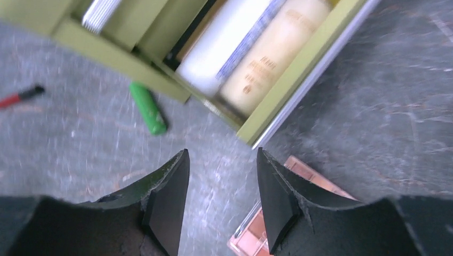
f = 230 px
Putting the green tube near (140, 93) and the white plastic bottle near (301, 16) in a lunchbox without changing their sideways order in the image, on which side does the white plastic bottle near (301, 16) end up: left or right?
Answer:
right
If this image were shown on a transparent display and viewed from its front, is the green tube near (140, 93) to the left or right of the white plastic bottle near (301, 16)?
Answer:
left
Suppose a depth-based mist overlay is applied to the picture. Which of the white plastic bottle near (301, 16) or the green tube near (140, 93) would be hidden less by the mist?
Answer:
the white plastic bottle
If someone denied that the white plastic bottle near (301, 16) is nearer the camera than the green tube near (140, 93), would they be wrong or right?
Answer:
wrong
